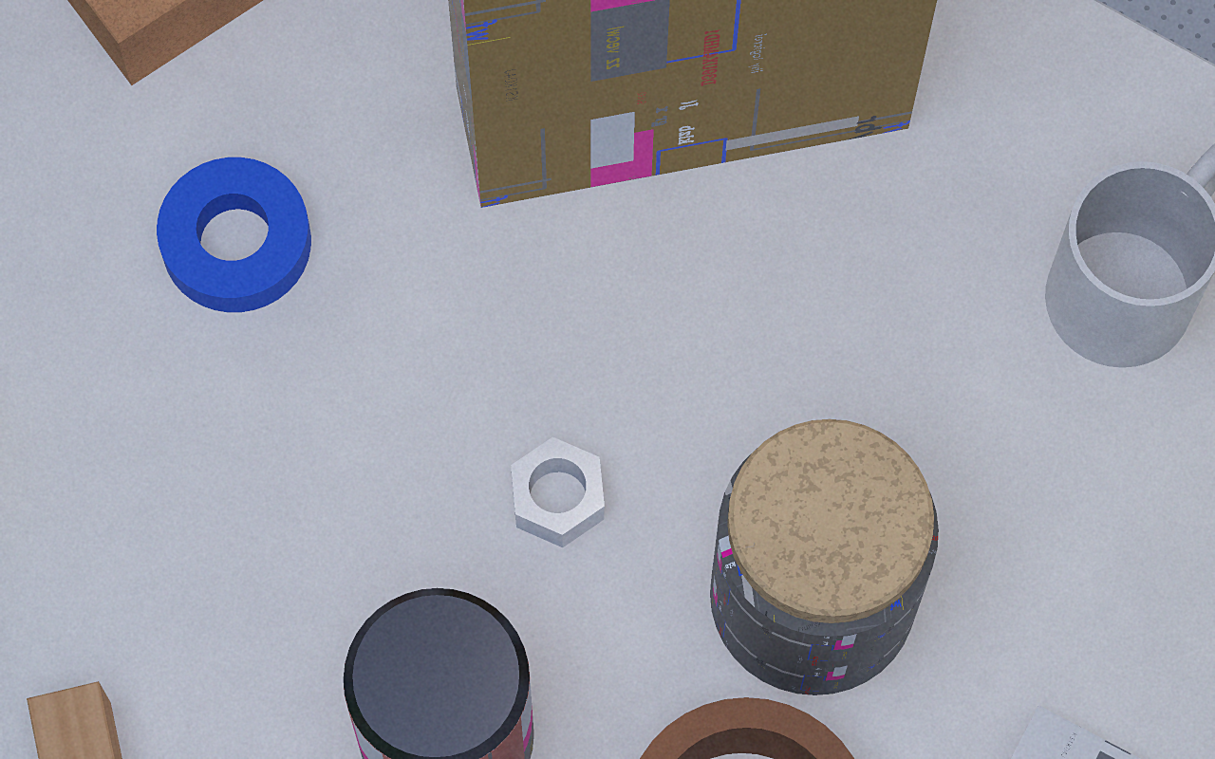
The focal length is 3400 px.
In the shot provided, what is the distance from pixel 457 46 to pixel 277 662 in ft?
0.905

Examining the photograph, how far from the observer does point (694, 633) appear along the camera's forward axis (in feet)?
4.803

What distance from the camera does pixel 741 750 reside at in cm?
144.3

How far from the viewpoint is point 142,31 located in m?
1.508

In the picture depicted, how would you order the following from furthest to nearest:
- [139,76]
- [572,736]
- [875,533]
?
1. [139,76]
2. [572,736]
3. [875,533]

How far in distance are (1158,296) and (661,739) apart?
1.018ft

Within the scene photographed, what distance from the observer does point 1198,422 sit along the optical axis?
4.908 ft

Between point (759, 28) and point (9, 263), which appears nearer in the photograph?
point (759, 28)

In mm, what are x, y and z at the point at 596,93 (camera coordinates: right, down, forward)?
(-5, -121, 1432)

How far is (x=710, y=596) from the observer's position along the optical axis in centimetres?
146.0

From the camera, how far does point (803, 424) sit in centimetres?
136.4

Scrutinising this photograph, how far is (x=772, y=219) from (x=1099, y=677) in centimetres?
25.2

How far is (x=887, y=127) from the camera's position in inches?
60.39

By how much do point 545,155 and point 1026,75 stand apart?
23.2 cm

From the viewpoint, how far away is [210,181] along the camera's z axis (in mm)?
1511

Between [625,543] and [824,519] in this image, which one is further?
[625,543]

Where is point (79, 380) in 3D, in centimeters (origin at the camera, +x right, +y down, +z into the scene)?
(-23.3, 0.1, 150.0)
